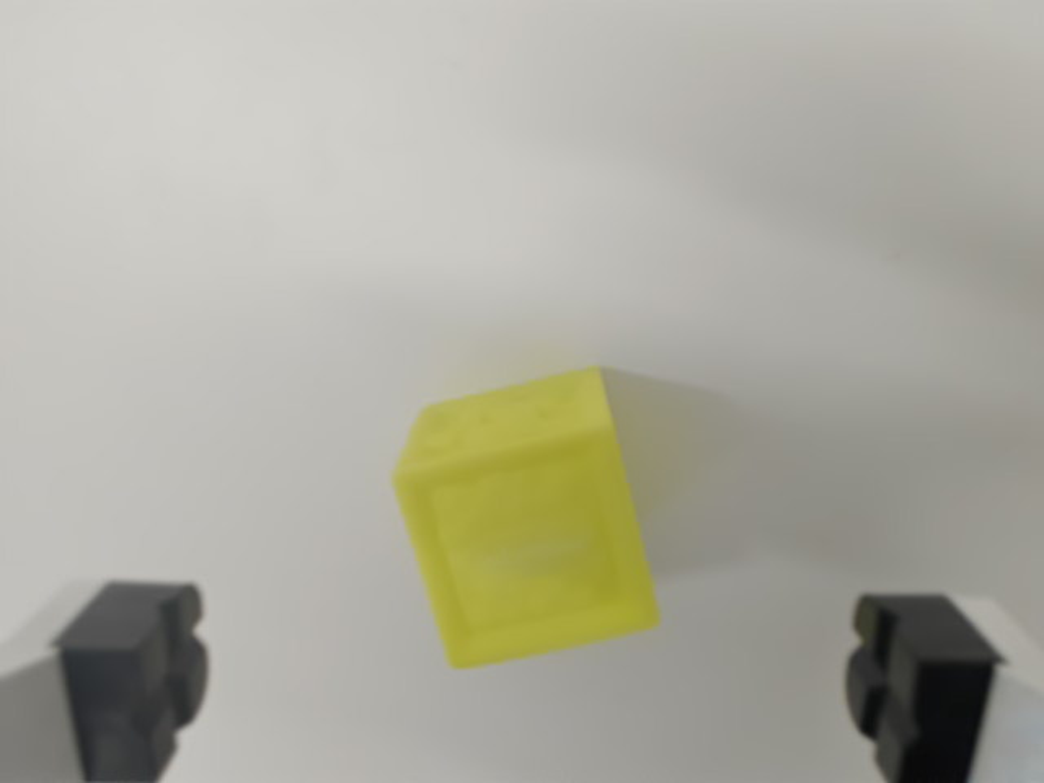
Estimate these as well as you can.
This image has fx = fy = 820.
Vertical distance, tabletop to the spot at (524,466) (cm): 5.0
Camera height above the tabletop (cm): 22.9
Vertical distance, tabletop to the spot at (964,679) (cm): 14.5
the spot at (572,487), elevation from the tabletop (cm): 5.0
